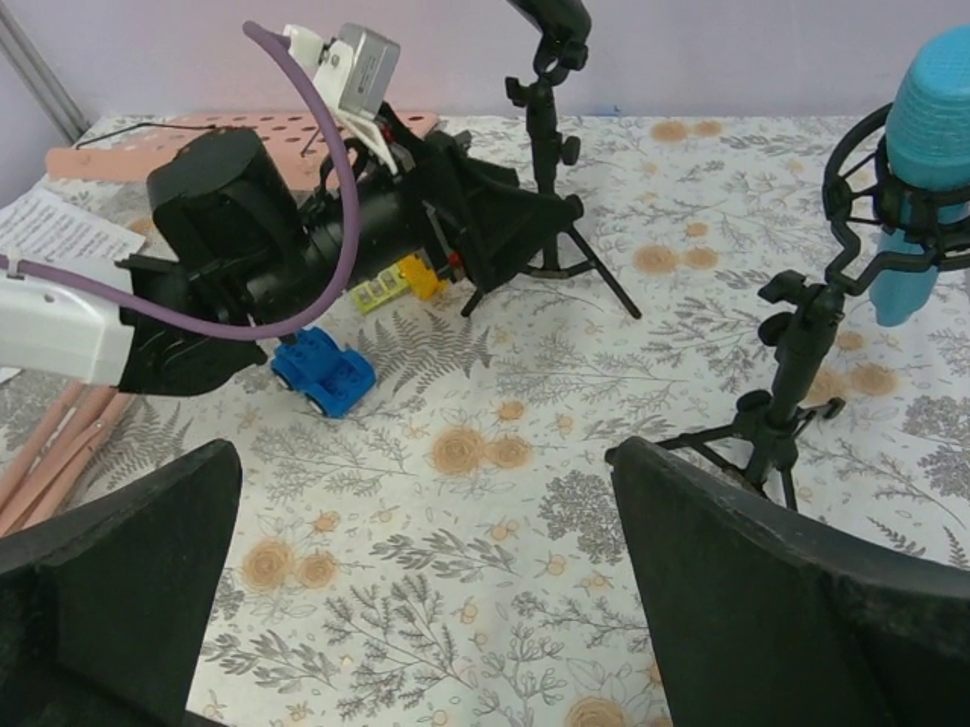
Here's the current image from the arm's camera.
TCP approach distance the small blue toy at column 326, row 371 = 28 centimeters.
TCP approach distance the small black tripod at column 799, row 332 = 14 centimeters.
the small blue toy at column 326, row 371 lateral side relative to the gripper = Left.
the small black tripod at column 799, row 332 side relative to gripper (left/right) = Right.
